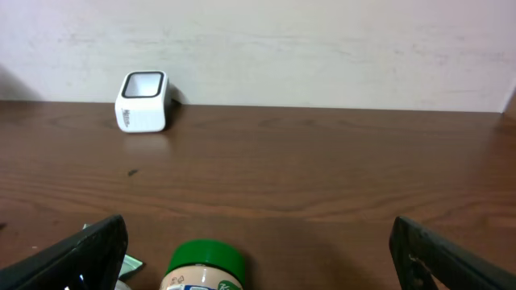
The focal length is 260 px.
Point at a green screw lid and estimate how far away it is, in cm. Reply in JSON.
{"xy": [206, 252], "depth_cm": 20.5}
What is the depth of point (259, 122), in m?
0.554
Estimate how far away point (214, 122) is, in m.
0.547
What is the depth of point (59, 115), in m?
0.567
